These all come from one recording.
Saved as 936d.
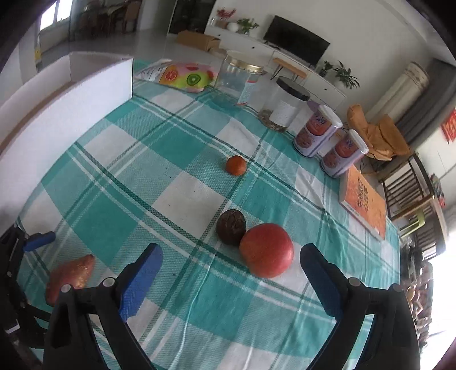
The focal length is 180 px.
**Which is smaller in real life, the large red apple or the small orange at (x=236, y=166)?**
The small orange

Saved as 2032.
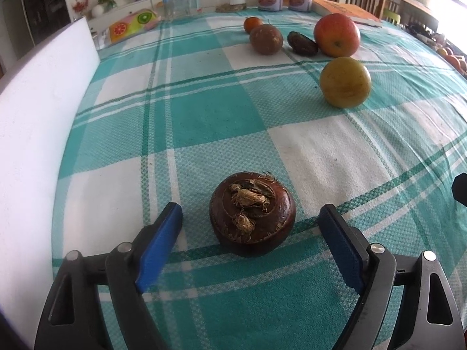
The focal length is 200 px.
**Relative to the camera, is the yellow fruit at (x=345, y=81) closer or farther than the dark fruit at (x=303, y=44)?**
Closer

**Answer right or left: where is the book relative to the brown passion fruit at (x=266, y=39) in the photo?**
Right

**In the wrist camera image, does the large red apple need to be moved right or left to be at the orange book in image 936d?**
Right

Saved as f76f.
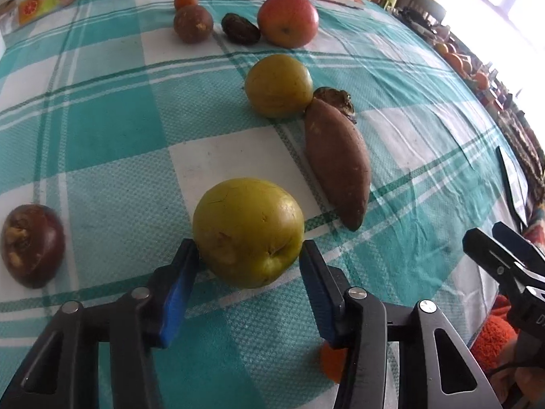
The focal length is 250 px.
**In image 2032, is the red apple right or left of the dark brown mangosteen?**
Right

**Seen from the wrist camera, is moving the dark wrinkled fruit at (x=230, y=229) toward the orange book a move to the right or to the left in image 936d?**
Right

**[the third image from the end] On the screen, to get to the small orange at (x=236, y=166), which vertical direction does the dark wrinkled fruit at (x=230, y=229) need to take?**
Up

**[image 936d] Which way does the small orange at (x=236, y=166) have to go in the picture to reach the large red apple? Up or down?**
Down

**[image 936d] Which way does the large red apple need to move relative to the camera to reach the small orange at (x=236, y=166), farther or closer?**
Farther

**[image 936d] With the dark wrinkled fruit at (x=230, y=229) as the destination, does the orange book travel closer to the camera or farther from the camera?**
Closer

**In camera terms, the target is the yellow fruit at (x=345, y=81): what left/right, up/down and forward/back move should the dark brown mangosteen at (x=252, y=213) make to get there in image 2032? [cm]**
8.0cm to the right, 8.8cm up, 5.8cm forward

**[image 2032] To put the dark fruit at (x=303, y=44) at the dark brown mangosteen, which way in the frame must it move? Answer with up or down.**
Down

